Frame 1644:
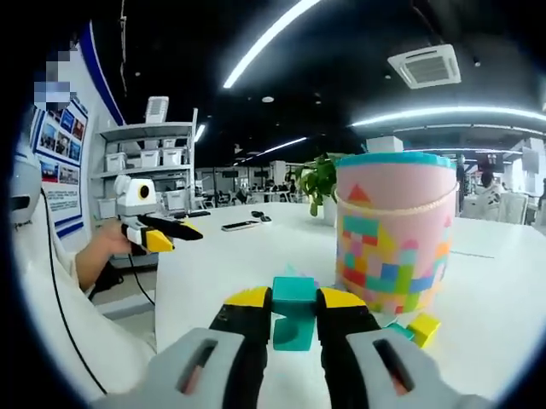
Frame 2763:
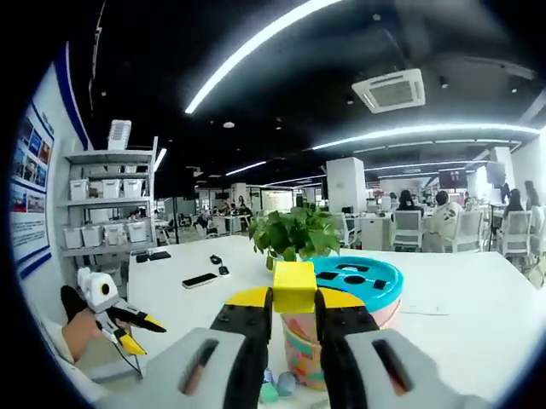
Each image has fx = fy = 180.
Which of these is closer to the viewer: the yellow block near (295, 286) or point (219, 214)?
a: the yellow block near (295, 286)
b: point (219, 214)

a

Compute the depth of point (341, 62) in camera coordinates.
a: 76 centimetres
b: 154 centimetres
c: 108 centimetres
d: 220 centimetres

b

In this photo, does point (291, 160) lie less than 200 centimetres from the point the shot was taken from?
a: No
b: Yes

a

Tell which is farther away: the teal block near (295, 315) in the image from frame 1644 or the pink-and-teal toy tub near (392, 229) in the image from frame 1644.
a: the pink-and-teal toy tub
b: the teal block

a

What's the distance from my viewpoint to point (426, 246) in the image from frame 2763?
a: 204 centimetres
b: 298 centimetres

a

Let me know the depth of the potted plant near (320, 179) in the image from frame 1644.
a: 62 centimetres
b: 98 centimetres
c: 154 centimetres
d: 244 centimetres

a

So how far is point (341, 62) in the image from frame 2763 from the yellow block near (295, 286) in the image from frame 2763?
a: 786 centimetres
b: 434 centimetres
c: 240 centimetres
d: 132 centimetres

c

